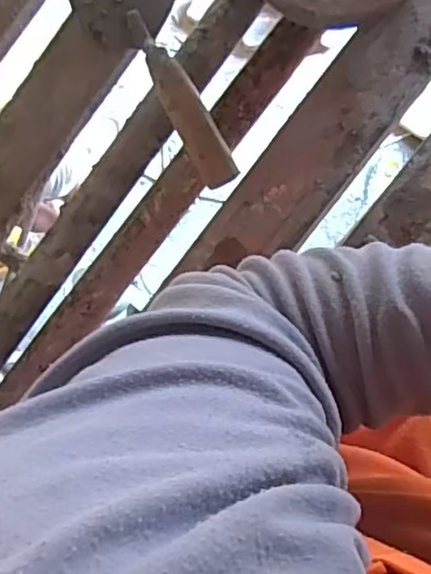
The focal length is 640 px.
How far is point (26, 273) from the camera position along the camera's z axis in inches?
23.54

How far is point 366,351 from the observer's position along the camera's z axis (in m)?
0.258

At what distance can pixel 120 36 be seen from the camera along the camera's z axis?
58.5 centimetres

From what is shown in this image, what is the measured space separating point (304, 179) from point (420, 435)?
26.8 centimetres

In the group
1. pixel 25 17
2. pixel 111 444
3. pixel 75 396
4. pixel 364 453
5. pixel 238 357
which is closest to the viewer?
pixel 111 444

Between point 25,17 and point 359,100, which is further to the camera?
point 25,17

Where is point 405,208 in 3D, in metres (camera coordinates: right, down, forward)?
(0.164, -0.068, 0.549)

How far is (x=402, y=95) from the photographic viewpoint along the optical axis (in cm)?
54.8

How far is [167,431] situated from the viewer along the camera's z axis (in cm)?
18.2

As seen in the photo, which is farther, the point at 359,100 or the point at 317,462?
the point at 359,100

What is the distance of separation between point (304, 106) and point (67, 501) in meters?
0.482

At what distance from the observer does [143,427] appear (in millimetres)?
182

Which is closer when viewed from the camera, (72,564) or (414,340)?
(72,564)

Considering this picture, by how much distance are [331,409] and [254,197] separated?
35.1 centimetres

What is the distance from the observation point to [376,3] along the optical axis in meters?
0.502

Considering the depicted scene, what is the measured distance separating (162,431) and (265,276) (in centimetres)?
11.6

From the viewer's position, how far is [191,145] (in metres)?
0.557

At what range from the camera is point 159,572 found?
0.388ft

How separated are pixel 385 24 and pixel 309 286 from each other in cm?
37.9

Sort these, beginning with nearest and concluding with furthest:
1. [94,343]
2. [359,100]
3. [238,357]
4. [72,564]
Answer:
[72,564], [238,357], [94,343], [359,100]

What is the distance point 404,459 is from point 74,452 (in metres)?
0.261

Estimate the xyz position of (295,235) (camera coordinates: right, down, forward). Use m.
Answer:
(0.070, -0.045, 0.559)

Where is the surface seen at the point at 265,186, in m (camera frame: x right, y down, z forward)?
(0.045, -0.089, 0.568)
